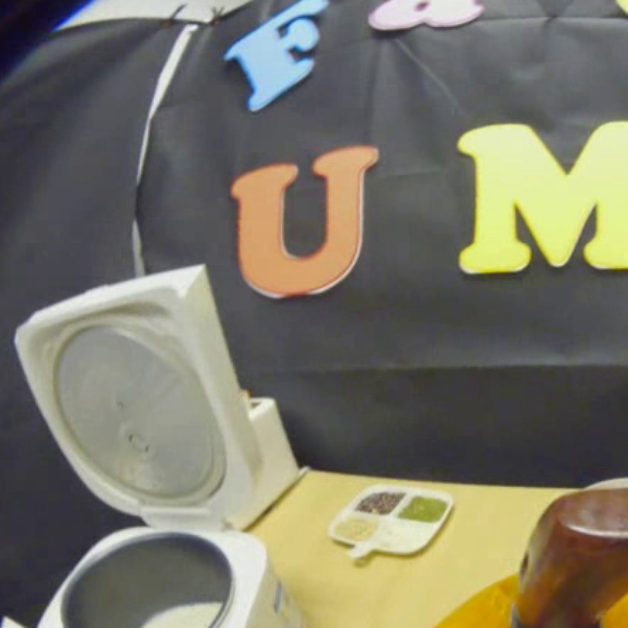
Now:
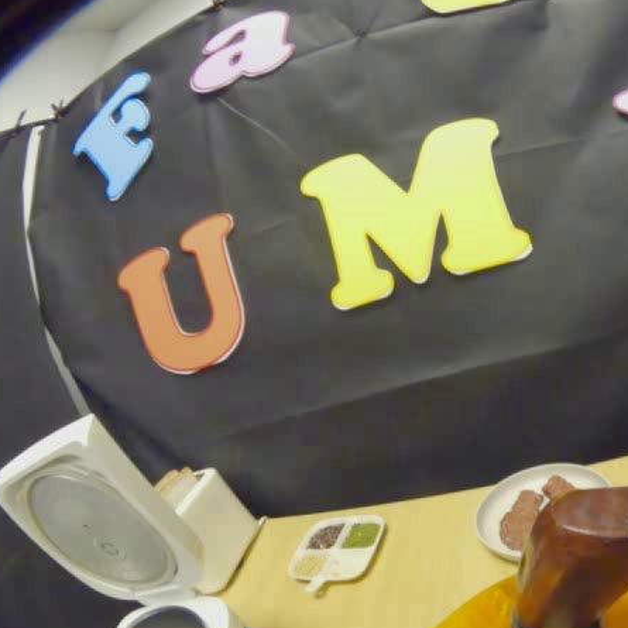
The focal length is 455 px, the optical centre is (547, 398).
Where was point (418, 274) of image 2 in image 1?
[557, 257]
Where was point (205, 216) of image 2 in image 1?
[349, 146]
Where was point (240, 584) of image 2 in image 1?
[264, 533]
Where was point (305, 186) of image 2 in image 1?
[463, 143]
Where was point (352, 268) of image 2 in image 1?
[490, 234]
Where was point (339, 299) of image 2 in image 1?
[467, 261]
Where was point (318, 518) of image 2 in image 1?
[373, 482]
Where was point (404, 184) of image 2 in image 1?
[566, 166]
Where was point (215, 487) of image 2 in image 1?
[271, 418]
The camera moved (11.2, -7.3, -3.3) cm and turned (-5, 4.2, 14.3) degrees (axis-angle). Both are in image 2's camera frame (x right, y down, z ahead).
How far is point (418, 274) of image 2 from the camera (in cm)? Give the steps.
Same point in image 1: (557, 257)
Lens distortion: too large to triangulate
Estimated depth ≈ 70.8 cm
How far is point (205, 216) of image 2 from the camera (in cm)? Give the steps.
Same point in image 1: (349, 146)
Lens distortion: too large to triangulate
Estimated depth ≈ 60.4 cm
